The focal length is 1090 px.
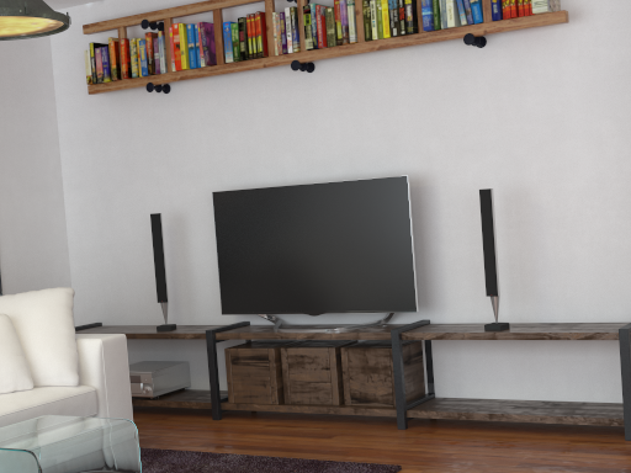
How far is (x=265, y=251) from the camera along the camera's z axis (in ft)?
19.8

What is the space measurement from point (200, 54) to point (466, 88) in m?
1.58

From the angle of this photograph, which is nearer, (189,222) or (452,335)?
(452,335)

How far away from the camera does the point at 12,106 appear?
6695 mm

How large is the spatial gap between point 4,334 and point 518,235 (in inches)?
99.8

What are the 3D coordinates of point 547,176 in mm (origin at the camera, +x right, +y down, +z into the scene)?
(1144, -294, 5395)

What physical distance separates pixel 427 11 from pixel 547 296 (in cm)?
154

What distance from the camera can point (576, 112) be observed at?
5304mm

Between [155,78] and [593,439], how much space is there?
3.21 meters

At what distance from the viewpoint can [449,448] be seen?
4.99 metres

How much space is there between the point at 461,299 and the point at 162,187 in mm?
2036

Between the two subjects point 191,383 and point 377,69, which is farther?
point 191,383

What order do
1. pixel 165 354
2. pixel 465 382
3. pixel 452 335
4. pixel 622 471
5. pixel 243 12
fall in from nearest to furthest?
1. pixel 622 471
2. pixel 452 335
3. pixel 465 382
4. pixel 243 12
5. pixel 165 354

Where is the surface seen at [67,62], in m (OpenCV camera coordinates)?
(-1.57, -1.10, 6.94)

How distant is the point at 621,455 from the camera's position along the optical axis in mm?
4649

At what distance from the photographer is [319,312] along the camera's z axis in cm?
588

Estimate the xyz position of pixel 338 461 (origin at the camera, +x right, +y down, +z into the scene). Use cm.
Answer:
(10, 100, 483)

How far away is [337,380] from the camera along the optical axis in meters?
5.75

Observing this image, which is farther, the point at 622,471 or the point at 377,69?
the point at 377,69

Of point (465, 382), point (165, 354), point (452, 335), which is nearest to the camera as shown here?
point (452, 335)

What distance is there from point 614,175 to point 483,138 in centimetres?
69

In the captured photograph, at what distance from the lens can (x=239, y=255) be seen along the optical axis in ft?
20.1

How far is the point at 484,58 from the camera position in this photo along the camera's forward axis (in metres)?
5.52
